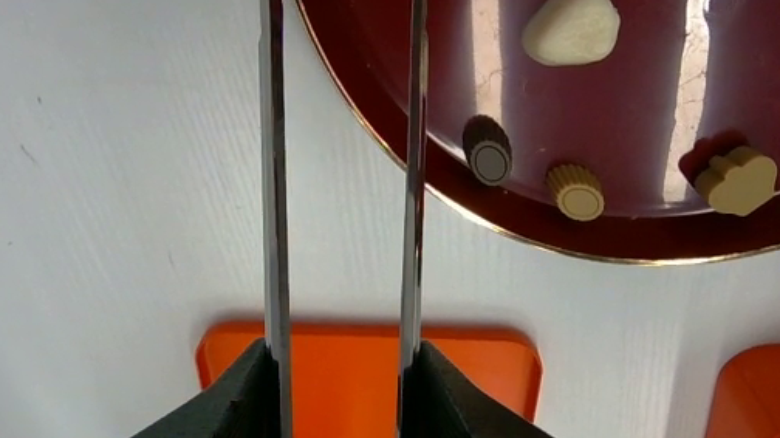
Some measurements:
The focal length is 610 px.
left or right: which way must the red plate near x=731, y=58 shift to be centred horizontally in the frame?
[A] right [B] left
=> B
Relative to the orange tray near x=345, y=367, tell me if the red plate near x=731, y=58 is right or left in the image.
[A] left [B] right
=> B
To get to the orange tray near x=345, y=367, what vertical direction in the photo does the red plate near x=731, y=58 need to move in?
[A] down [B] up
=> A
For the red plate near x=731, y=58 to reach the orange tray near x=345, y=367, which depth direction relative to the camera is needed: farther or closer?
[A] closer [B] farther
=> B
